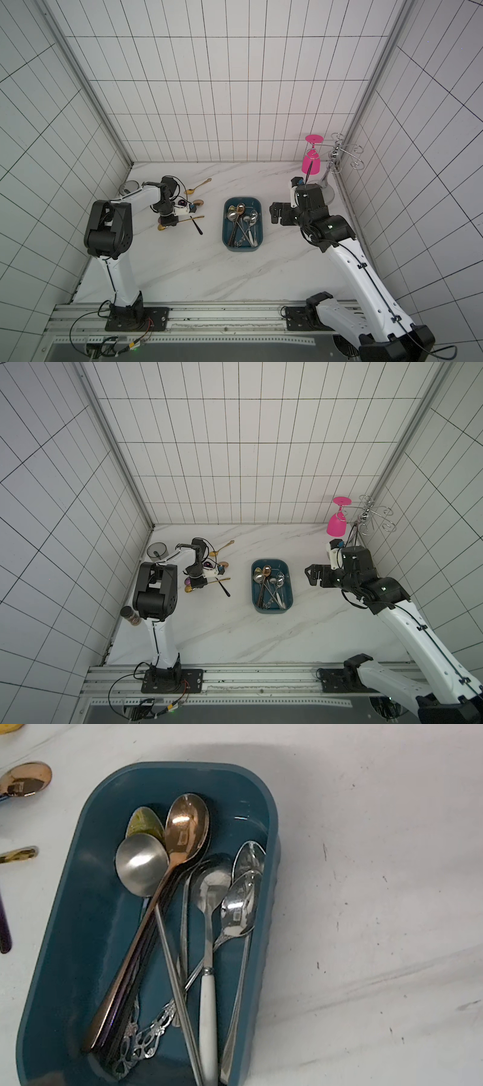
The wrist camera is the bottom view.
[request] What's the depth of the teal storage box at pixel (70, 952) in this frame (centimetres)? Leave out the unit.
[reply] 36.0
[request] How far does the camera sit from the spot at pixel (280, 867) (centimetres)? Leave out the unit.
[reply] 36.5
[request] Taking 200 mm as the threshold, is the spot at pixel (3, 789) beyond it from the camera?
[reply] yes
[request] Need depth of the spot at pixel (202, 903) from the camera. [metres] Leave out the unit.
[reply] 0.365
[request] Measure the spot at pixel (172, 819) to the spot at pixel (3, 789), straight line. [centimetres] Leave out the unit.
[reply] 22.1
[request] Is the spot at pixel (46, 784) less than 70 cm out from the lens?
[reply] yes
